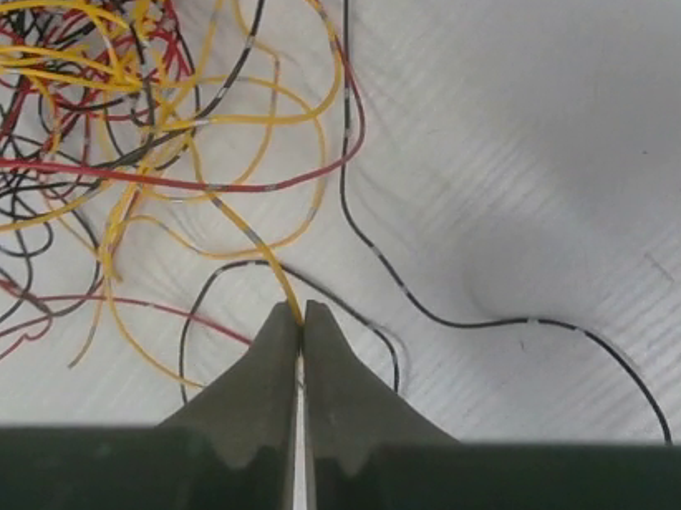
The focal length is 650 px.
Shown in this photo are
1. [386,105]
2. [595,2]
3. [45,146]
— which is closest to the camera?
[595,2]

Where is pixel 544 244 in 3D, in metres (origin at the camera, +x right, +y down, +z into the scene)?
(0.060, -0.003, 0.194)

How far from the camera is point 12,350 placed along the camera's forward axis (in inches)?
10.23

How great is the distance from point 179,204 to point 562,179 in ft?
0.421

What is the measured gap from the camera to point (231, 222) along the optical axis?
224mm

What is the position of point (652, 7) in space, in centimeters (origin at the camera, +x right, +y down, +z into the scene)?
(8.5, -6.8, 18.0)

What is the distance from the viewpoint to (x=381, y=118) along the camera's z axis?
0.674ft

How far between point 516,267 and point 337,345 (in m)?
0.097

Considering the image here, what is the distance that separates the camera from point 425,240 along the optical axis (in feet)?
0.672

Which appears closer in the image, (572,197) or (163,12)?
(572,197)

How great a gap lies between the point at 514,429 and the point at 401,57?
0.396ft

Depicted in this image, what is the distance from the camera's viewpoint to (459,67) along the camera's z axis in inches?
7.76

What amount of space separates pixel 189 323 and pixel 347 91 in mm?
99

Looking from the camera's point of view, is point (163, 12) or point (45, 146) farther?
point (45, 146)

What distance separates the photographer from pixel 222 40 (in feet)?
0.718

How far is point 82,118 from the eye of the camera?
0.236 m

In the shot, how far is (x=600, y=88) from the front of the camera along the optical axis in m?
0.186
